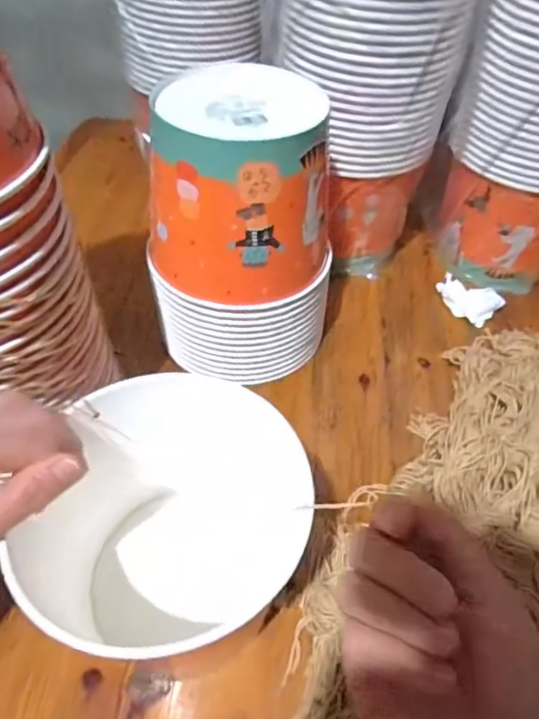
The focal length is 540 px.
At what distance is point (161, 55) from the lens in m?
0.59

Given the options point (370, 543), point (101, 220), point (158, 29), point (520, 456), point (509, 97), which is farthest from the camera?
point (101, 220)

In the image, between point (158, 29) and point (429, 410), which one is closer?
point (429, 410)

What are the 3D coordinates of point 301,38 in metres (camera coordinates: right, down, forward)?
(0.028, -0.276, 0.472)

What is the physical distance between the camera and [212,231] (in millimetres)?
407

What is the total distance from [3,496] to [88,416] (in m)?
0.08

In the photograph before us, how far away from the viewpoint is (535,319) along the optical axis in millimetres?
594

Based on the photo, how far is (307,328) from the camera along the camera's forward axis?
1.677 feet

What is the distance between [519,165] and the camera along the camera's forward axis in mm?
513

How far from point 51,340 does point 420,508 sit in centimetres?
26.5

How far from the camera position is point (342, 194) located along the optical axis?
54.2 centimetres

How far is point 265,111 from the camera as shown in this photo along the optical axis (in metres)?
0.41

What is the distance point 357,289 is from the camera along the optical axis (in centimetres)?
61.3

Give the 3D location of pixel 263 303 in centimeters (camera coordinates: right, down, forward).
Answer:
(-0.5, -4.6, 45.4)

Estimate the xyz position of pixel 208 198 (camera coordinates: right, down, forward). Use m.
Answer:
(-0.044, -0.114, 0.389)

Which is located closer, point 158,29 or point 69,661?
point 69,661

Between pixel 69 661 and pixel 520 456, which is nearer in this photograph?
pixel 69 661

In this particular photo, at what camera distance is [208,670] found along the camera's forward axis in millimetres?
364

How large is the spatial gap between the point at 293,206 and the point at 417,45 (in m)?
0.18

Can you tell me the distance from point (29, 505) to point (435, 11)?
454 mm

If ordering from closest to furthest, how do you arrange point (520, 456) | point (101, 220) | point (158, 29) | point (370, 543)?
point (370, 543), point (520, 456), point (158, 29), point (101, 220)

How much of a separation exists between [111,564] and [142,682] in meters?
0.08

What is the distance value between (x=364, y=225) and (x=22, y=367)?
1.210 feet
